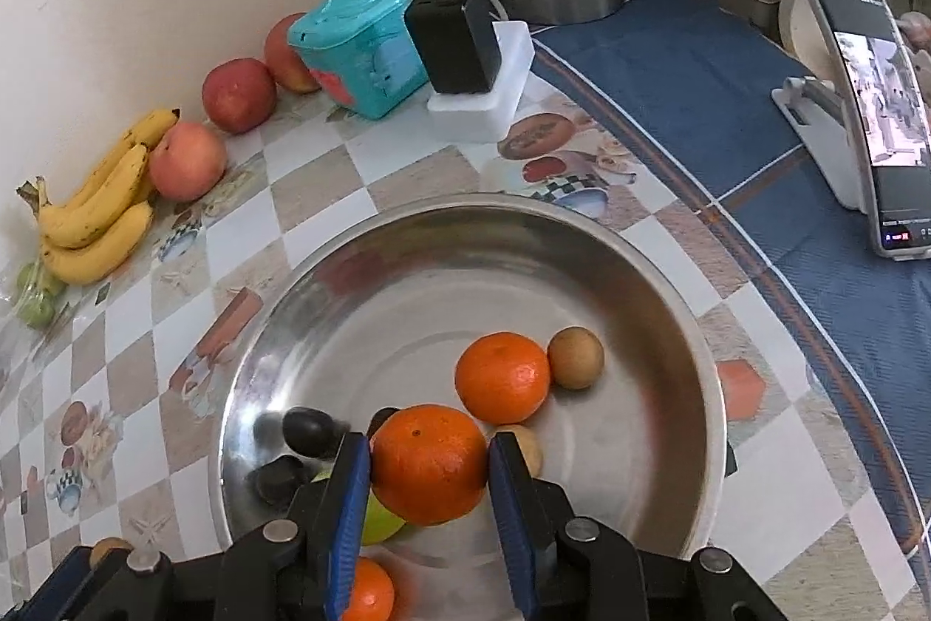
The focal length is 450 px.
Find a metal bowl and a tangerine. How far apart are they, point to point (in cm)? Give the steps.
Metal bowl: at (371, 326), depth ≈ 24.6 cm
Tangerine: at (502, 373), depth ≈ 17.8 cm
Gap in the image plane ≈ 6.3 cm
Depth gap = 24.6 - 17.8 = 6.8 cm
Total distance = √(gap in the image plane² + depth gap²) = √(6.3² + 6.8²) = 9.3 cm
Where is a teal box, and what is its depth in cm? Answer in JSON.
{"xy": [354, 43], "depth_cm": 26.2}
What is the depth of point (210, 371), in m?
0.28
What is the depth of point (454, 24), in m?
0.21
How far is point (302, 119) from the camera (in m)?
0.36
